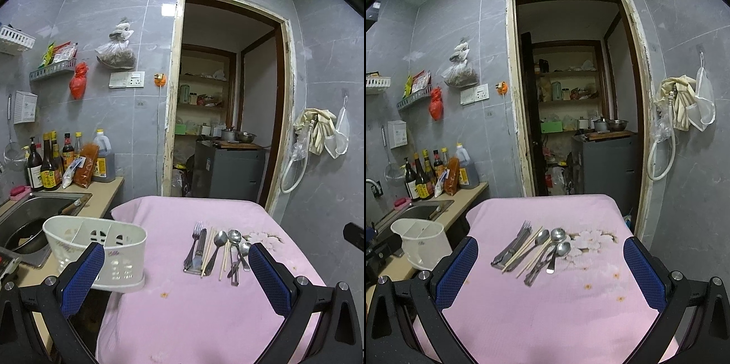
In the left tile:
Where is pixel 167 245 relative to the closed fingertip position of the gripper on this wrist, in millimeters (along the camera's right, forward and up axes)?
(-32, 293, -118)

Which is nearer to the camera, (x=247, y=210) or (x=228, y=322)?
(x=228, y=322)

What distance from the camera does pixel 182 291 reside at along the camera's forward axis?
28.9 cm

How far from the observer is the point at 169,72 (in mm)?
726

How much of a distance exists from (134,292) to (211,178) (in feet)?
3.747

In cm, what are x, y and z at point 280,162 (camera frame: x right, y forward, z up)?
(63.0, 97.0, 13.4)

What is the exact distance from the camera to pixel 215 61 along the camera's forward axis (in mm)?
1887

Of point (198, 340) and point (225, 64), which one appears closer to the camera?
point (198, 340)

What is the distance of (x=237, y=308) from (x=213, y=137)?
187.7 cm

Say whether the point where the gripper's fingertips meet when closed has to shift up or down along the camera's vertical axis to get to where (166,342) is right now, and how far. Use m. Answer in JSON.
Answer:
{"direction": "down", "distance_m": 0.204}

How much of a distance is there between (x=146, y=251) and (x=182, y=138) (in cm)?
187.0

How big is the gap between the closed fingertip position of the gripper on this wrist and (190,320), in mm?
218

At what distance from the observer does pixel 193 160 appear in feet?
6.017

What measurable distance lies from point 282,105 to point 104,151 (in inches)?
42.62

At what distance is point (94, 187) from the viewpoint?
27.87 inches

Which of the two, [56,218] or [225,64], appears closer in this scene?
[56,218]

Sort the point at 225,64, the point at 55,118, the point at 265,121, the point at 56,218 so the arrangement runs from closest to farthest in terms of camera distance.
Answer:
1. the point at 56,218
2. the point at 55,118
3. the point at 265,121
4. the point at 225,64

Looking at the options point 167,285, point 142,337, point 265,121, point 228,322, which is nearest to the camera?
point 142,337

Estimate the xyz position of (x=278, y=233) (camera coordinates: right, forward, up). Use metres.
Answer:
(0.323, 0.488, -0.165)

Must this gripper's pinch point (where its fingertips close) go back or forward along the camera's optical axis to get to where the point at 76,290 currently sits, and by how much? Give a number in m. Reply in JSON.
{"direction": "back", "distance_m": 0.068}

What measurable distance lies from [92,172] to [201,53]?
6.750ft

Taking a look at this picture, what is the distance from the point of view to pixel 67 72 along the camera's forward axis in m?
0.612

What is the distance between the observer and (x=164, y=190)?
943mm

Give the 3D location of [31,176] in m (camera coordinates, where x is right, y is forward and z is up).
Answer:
(-0.697, 0.574, 0.045)

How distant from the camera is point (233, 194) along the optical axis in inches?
56.05

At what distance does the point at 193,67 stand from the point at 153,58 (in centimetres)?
154.1

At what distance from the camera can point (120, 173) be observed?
34.06 inches
